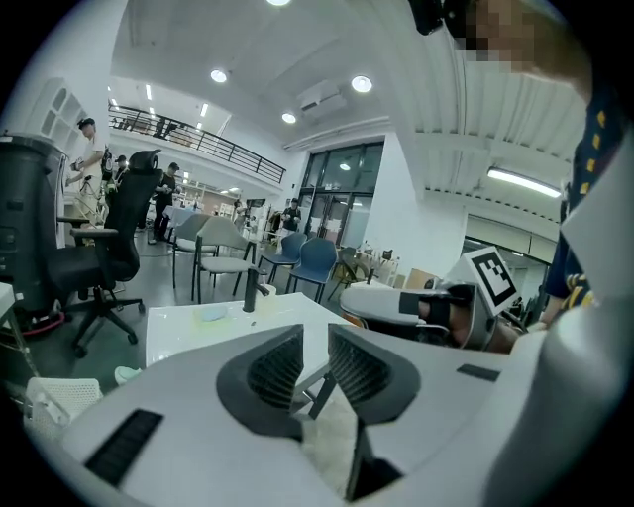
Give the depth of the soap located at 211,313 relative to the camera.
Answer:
Somewhere near 42.6 centimeters.
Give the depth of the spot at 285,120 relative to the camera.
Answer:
Somewhere near 426.3 centimeters.
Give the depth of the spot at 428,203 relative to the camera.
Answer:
Somewhere near 296.5 centimeters.
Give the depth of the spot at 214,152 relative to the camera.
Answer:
Somewhere near 422.6 centimeters.
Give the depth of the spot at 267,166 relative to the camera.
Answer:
Somewhere near 581.4 centimeters.
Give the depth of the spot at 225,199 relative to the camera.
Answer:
Somewhere near 533.4 centimeters.
